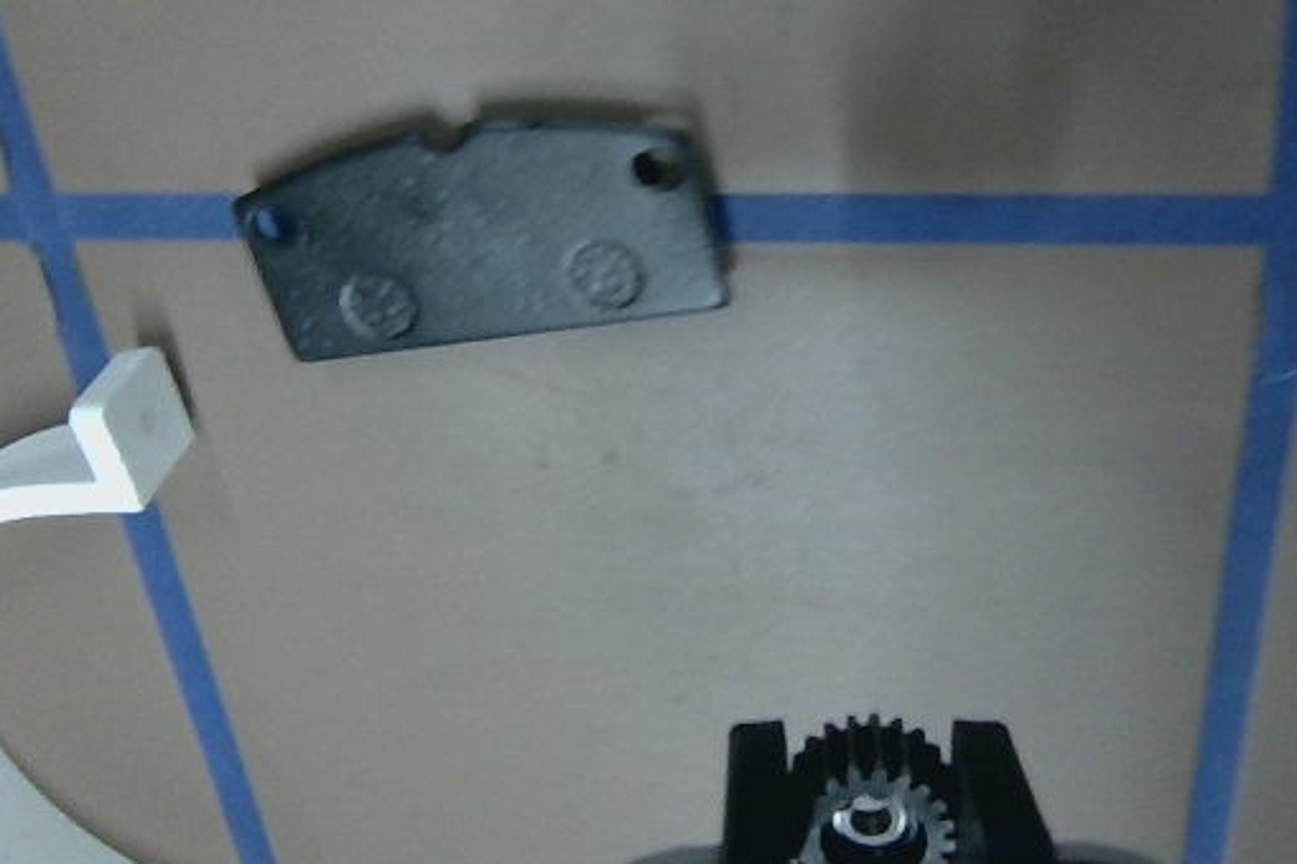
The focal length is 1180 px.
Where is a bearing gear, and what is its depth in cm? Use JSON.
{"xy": [880, 839], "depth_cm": 15.3}
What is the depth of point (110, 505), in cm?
23.5
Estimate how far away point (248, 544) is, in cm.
26.8
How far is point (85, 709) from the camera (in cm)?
29.6
